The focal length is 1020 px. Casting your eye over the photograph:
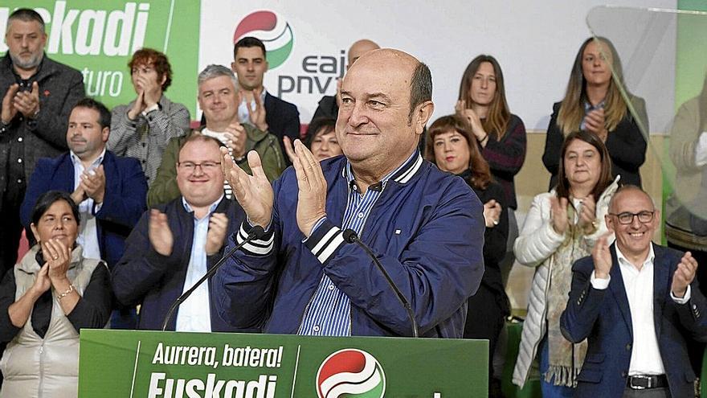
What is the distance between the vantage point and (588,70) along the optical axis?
20.5 feet

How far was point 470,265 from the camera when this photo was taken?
2736mm

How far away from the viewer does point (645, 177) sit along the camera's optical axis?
708 cm

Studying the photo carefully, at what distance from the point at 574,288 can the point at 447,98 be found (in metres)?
2.11

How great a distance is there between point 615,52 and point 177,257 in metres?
2.34

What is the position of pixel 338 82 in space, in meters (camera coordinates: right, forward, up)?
(-0.09, 6.45, 0.74)

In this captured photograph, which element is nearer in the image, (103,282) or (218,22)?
(103,282)

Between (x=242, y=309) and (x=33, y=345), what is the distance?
2.74 m

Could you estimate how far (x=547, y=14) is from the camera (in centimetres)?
703

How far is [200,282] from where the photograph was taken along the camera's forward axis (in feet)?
7.95

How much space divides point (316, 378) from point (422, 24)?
515 centimetres

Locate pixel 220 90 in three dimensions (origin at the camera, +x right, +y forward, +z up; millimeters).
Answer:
(-757, 5812, 618)

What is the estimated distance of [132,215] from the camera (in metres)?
5.66

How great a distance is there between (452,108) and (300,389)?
4882 millimetres

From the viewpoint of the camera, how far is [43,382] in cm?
506

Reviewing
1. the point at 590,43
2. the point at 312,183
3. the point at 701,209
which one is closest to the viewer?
the point at 312,183

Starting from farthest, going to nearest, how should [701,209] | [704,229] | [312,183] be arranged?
[704,229] > [701,209] > [312,183]

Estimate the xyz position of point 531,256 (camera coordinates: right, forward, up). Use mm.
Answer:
(977, 5605, -313)

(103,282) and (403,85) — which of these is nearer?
(403,85)

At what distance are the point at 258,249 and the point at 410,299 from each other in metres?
0.42

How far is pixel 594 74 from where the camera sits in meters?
6.21

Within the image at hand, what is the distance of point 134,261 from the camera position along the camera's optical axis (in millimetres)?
5070

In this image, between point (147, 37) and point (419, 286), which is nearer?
point (419, 286)
